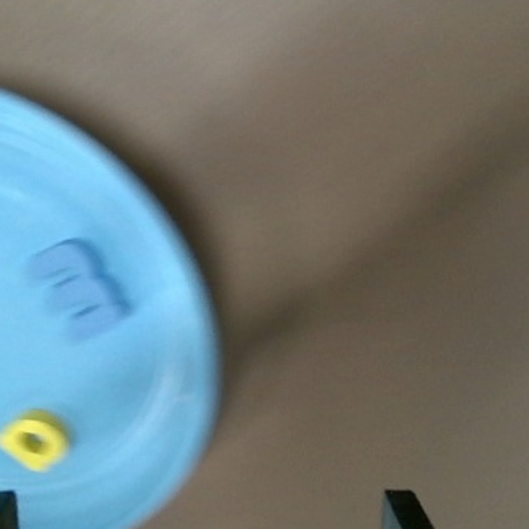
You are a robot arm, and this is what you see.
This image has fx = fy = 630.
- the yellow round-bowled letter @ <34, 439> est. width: 24 millimeters
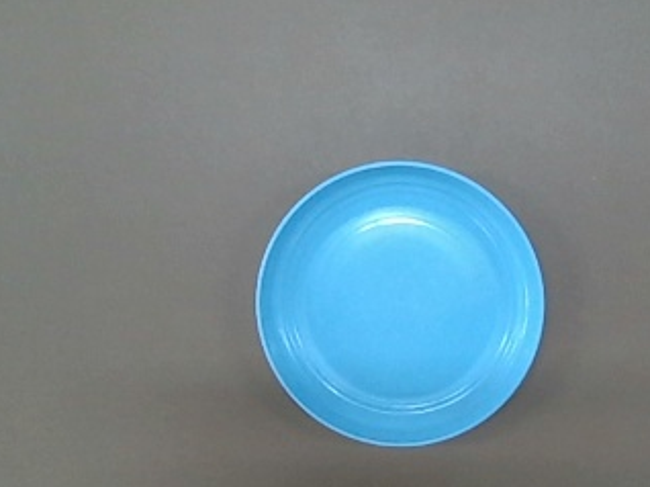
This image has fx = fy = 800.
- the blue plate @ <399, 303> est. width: 198 millimeters
